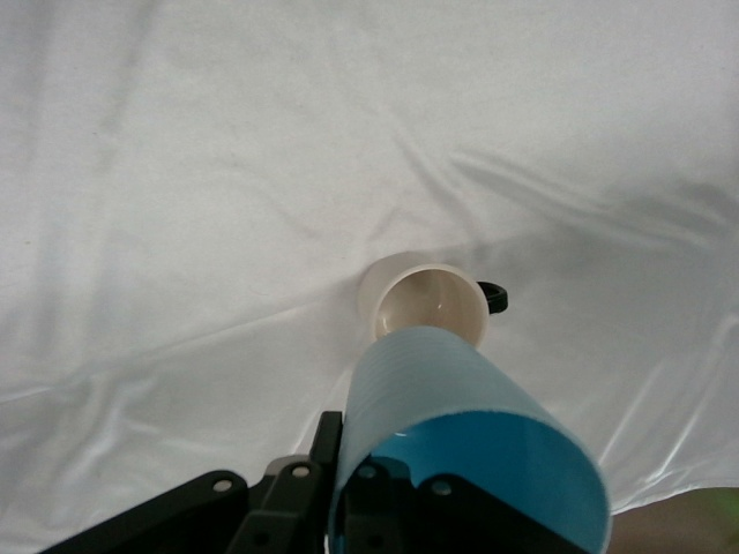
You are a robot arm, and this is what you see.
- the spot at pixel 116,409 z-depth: 39.2 centimeters
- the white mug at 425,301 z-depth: 42.2 centimeters
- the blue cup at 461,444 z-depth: 18.6 centimeters
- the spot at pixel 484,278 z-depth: 43.3 centimeters
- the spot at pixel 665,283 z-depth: 47.3 centimeters
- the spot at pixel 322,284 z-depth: 40.5 centimeters
